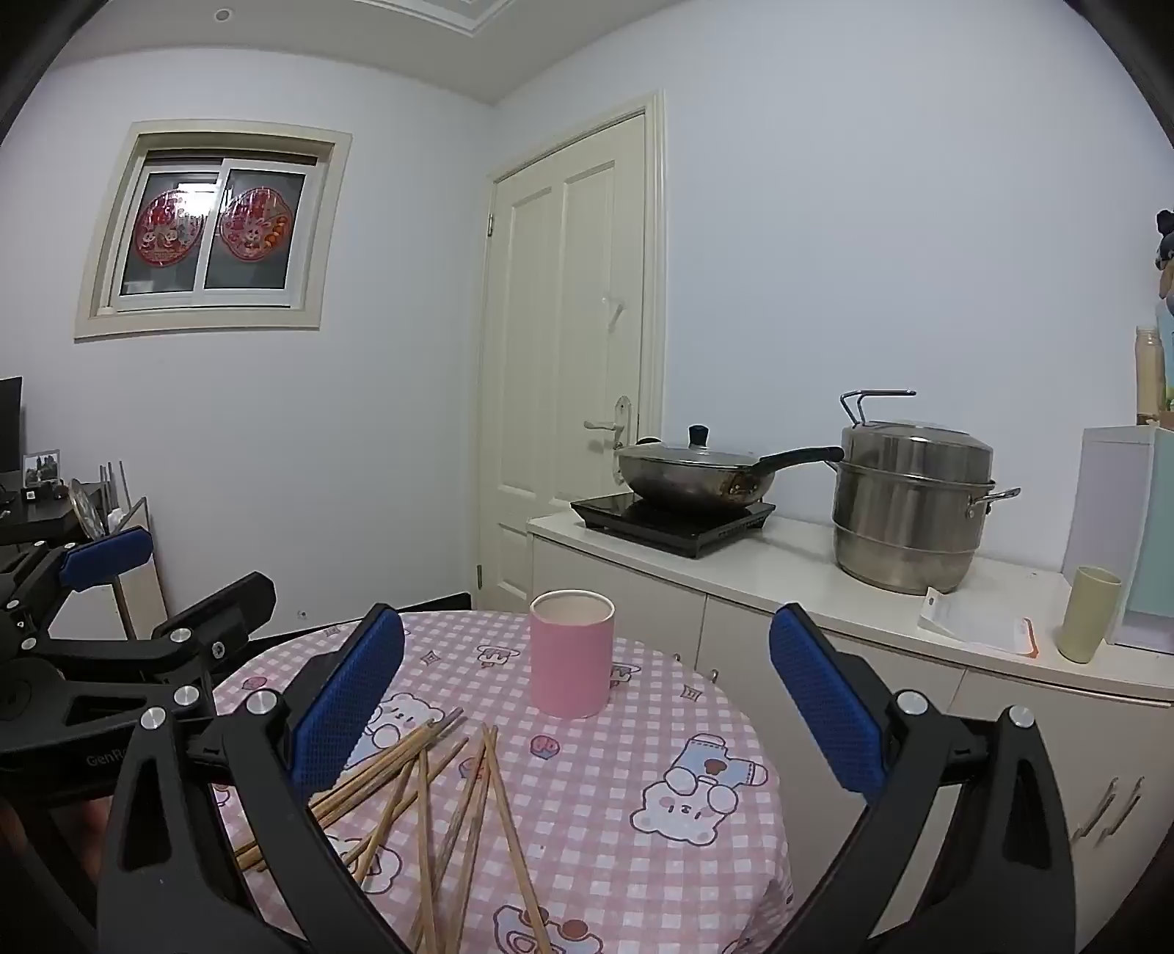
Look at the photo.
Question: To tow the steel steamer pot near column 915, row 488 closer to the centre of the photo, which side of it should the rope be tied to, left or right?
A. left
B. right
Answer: A. left

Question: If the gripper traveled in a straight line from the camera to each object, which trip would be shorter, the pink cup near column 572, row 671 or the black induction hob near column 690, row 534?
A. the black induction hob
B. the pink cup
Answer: B. the pink cup

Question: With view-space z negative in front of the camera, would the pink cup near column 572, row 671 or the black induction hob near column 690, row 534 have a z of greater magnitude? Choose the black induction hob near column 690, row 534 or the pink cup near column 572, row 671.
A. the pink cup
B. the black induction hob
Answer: B. the black induction hob

